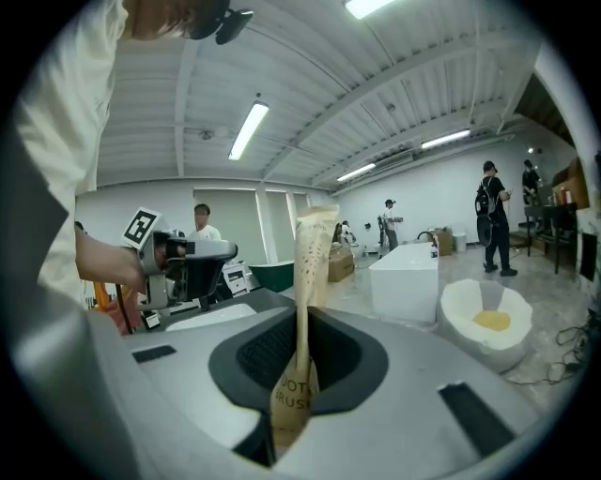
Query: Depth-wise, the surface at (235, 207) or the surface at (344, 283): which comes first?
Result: the surface at (344, 283)
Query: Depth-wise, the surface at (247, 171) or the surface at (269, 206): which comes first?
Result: the surface at (247, 171)
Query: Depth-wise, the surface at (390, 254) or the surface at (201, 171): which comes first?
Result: the surface at (390, 254)
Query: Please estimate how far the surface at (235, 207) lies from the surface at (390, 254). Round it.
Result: 359cm
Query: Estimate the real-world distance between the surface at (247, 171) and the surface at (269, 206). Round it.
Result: 117cm
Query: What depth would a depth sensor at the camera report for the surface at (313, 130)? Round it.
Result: 209cm
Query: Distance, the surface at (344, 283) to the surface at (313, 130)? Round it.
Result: 302cm
